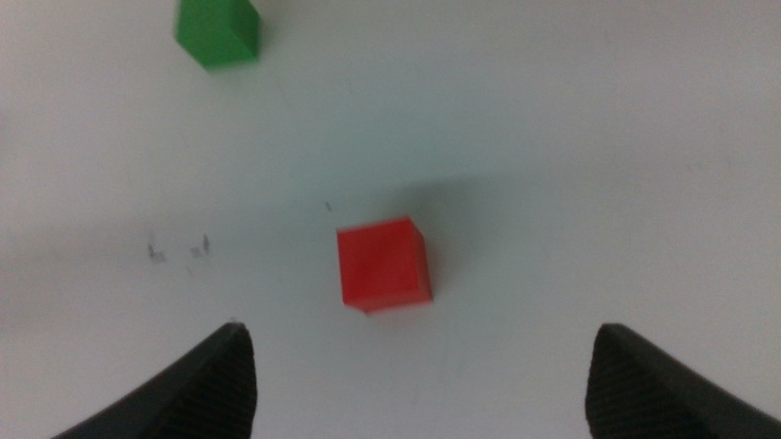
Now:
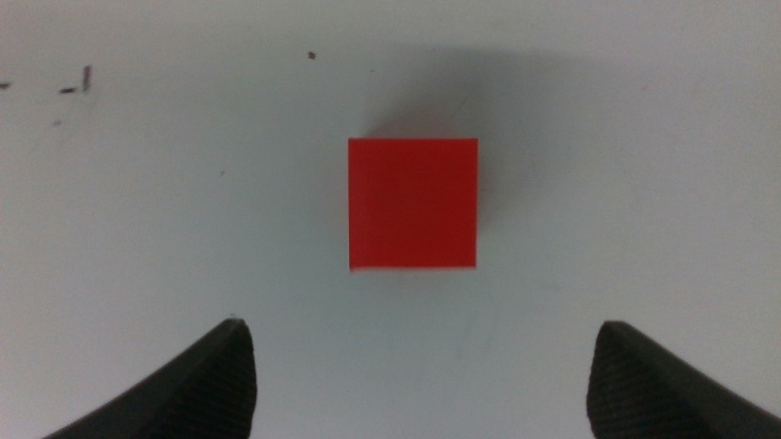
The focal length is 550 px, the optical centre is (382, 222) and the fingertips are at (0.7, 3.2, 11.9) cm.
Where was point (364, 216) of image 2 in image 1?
[348, 271]
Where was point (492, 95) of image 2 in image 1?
[435, 205]
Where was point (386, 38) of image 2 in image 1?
[368, 189]
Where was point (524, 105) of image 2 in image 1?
[456, 206]
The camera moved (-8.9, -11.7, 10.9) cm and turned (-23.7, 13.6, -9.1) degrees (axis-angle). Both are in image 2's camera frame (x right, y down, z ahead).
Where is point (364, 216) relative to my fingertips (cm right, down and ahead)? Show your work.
Same point in image 1: (348, 271)
Lens distortion: small
Without the rotation = (348, 271) rotated by (23.7, -13.6, 9.1) degrees = (217, 15)
Parallax in y = 15 - 216 = -201 px
Pixels from centre = 15 - 222 = -207 px
Depth = (focal length * move down - pixels from centre * move ahead) / parallax = (550 * (-11.7) - (-207) * 10.9) / (-201) = (-6435 - (-2256.3)) / (-201) = -4178.7 / (-201) = 20.8 cm
Right of the camera = (x - centre x) * depth / focal length = (364 - 382) * 20.8 / 550 = -0.7 cm
Down from the camera = (y - centre y) * depth / focal length = (216 - 222) * 20.8 / 550 = -0.2 cm
Offset = (right, down, depth) - fingertips = (-0.7, -0.2, 20.8) - (0.7, 3.2, 11.9) = (-1.4, -3.4, 8.9) cm
Between the fingers? no
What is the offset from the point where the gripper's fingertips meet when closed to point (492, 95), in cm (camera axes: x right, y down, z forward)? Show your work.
Same point in image 1: (435, 205)
Lens distortion: small
Without the rotation = (435, 205) rotated by (23.7, -13.6, 9.1) degrees = (323, -42)
Parallax in x = 323 - 492 = -169 px
Pixels from centre = 323 - 382 = -59 px
Depth = (focal length * move right - pixels from centre * move ahead) / parallax = (550 * (-8.9) - (-59) * 10.9) / (-169) = (-4895 - (-643.1)) / (-169) = -4251.9 / (-169) = 25.2 cm
Right of the camera = (x - centre x) * depth / focal length = (492 - 382) * 25.2 / 550 = 5.0 cm
Down from the camera = (y - centre y) * depth / focal length = (95 - 222) * 25.2 / 550 = -5.8 cm
Offset = (right, down, depth) - fingertips = (5.0, -5.8, 25.2) - (0.7, 3.2, 11.9) = (4.3, -9.0, 13.3) cm
Between the fingers? no
